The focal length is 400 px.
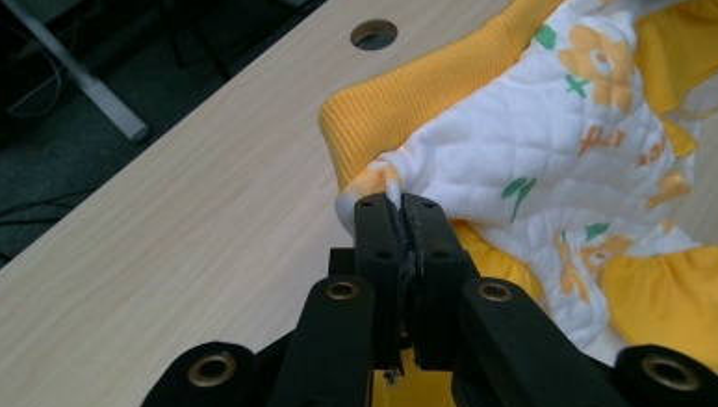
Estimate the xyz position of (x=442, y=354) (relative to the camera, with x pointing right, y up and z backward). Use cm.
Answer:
(1.6, -3.0, -7.9)

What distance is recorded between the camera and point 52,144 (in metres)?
1.378

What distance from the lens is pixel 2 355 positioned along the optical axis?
11.84 inches

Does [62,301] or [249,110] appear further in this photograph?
[249,110]

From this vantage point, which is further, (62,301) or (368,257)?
(62,301)

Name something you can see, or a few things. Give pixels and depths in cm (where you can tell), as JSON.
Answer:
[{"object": "white quilted cloth", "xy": [561, 125], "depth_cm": 10.4}, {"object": "yellow ribbed band", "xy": [403, 97]}]

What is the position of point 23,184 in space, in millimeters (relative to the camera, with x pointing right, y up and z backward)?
(-1091, 60, -1302)

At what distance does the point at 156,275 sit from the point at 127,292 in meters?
0.025

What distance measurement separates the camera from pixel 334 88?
39.3 cm

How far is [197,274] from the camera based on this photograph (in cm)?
31.1

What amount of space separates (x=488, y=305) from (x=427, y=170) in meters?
0.052

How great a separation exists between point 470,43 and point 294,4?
165.9 cm

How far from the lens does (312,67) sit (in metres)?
0.412

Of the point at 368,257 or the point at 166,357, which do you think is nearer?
the point at 368,257

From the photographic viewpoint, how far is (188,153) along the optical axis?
0.378 metres

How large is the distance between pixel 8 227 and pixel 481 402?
1.596 metres

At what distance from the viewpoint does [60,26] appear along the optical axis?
153.2cm

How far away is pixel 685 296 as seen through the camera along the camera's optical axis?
0.235 m
